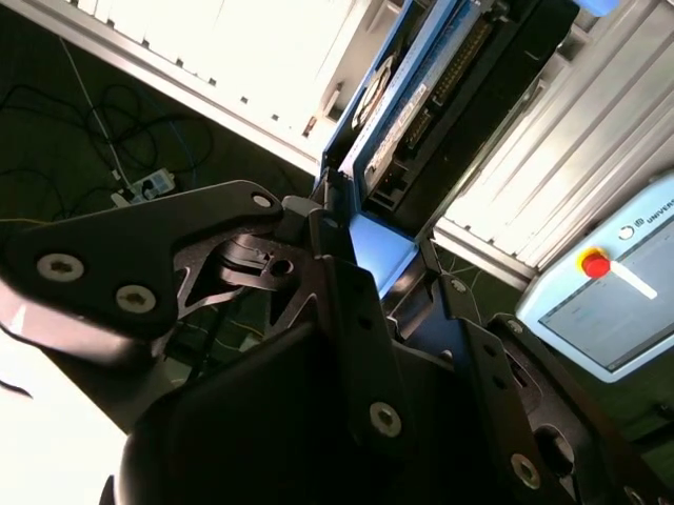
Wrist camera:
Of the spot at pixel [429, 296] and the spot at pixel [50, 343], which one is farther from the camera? The spot at pixel [429, 296]
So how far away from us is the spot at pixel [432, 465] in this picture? 0.069 meters
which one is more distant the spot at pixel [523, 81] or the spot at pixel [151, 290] The spot at pixel [523, 81]
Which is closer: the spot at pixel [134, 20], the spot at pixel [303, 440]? The spot at pixel [303, 440]
